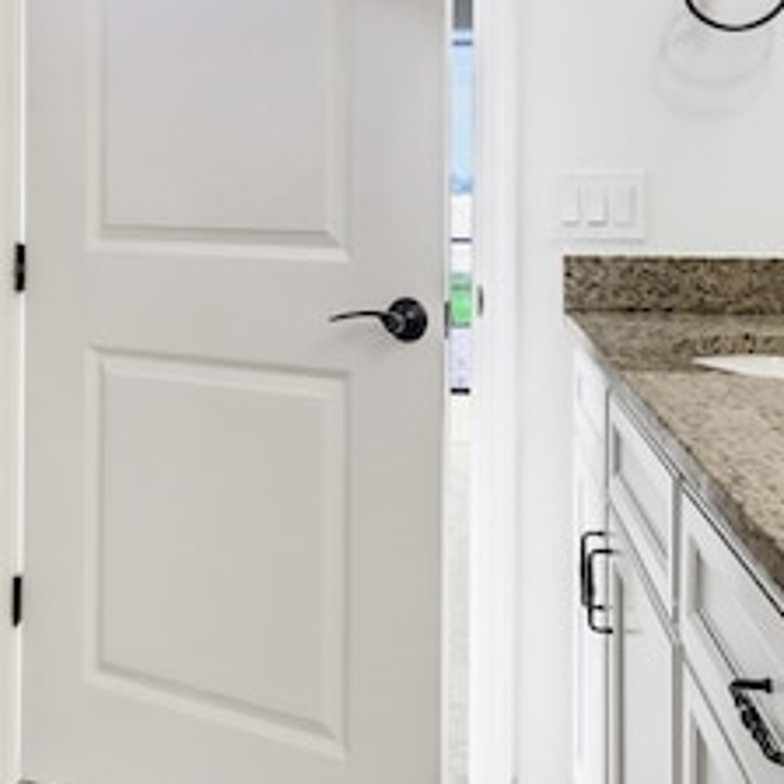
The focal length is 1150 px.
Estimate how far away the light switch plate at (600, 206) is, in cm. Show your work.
Edge pixels: (555, 206), (645, 206)
Real size ≈ 15.9 cm
Size in pixels = 645 - 555 = 90 px
Depth = focal length · real size / size in pixels = 1150 · 15.9 / 90 = 203.2 cm
